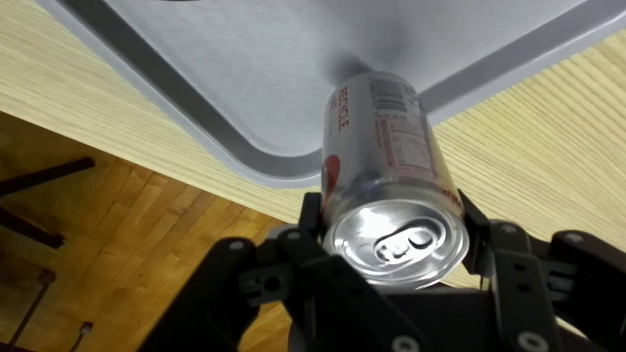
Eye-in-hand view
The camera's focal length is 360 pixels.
### What's nearer the camera in this picture, the silver can at (378, 137) or pixel (386, 22)?
The silver can at (378, 137) is closest.

### I'd like to know the distance between pixel (205, 23) and the silver can at (378, 137). Measure in mm.
About 132 millimeters apart.

### How much distance separates the camera from pixel (220, 49), in mm?
Roughly 220 millimeters.

### Guess how far pixel (39, 53) is from the lens. Measure in mm.
It's 221 millimeters away.

### What's the depth to pixel (152, 104), in mm?
Close to 247 millimeters.

### Which one is less deep in the scene, pixel (339, 154) or pixel (205, 23)?
Pixel (339, 154) is the nearer one.

### How far is pixel (39, 53) away from pixel (152, 104), in mm?
I get 69 millimeters.

### How far is pixel (220, 49) away from pixel (100, 303), in mm?
Roughly 2042 millimeters.

